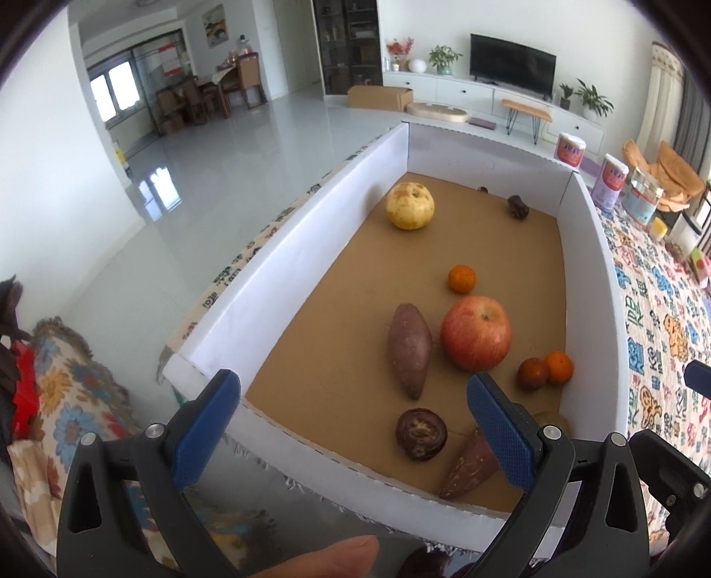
In a coordinate system for this image where y increases upward, would the yellow apple near (408, 203) get a lower y value than the sweet potato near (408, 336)?
Answer: No.
Reading the picture as a north-up map, is the sweet potato further north than the yellow apple near (408, 203)?
Answer: No.
If a horizontal line swept up the image from its bottom edge, which would it touch first, the red apple near (475, 334) or the dark fruit near (421, 432)?
Answer: The dark fruit.
If a depth image from this camera shows near things brighter, would the dark fruit near (421, 432) appear darker than the yellow apple near (408, 203)?
Answer: No.
Would the yellow apple near (408, 203) lead if the yellow apple near (408, 203) and the dark fruit near (421, 432) got reeled in toward the camera together?
Answer: No.
